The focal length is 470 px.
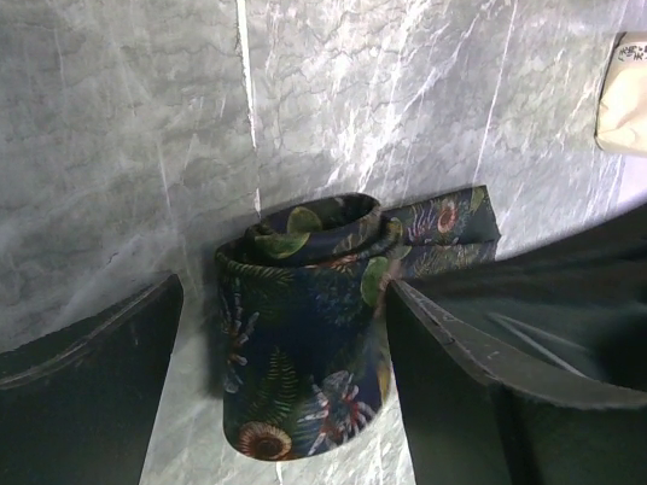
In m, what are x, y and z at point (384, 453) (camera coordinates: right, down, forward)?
(0.037, 0.128, 0.291)

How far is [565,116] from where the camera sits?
0.397 m

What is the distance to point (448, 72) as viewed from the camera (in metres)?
0.248

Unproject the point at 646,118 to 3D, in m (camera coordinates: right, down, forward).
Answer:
(0.297, -0.114, 0.446)

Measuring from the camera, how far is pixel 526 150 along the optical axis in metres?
0.351

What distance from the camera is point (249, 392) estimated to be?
14.4cm

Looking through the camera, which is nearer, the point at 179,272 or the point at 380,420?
the point at 179,272

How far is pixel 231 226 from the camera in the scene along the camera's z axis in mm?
164

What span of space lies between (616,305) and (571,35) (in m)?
0.309

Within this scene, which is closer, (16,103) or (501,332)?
(16,103)

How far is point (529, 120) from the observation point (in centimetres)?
34.2

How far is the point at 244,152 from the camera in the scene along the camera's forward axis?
0.527ft

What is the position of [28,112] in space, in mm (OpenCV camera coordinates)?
(-71, -31, 109)

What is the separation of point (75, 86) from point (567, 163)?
42.4 cm

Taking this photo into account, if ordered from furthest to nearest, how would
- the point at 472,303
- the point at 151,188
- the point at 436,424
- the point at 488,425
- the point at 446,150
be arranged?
1. the point at 446,150
2. the point at 472,303
3. the point at 151,188
4. the point at 436,424
5. the point at 488,425

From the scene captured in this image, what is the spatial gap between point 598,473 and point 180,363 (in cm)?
13.5

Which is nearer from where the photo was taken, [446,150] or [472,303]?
[472,303]

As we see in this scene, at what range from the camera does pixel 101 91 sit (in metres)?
0.121

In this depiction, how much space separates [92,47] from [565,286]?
15.0 cm

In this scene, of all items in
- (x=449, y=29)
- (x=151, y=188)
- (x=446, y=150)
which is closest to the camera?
(x=151, y=188)

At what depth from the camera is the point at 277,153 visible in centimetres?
17.2

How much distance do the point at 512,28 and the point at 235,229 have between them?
23.0 cm

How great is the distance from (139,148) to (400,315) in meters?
0.087
